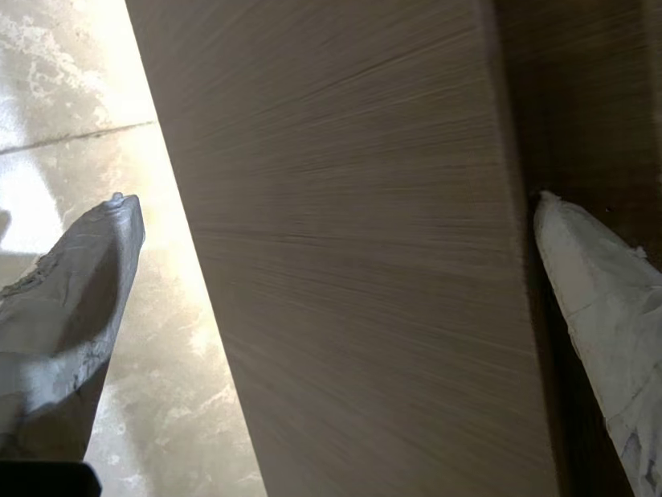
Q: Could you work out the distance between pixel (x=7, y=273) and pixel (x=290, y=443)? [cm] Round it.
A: 34 centimetres
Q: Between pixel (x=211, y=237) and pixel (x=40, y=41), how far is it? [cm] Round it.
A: 33 centimetres
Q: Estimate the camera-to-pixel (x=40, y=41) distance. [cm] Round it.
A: 47 centimetres
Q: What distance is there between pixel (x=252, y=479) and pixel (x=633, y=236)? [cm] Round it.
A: 60 centimetres
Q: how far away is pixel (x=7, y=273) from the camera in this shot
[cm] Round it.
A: 46 centimetres
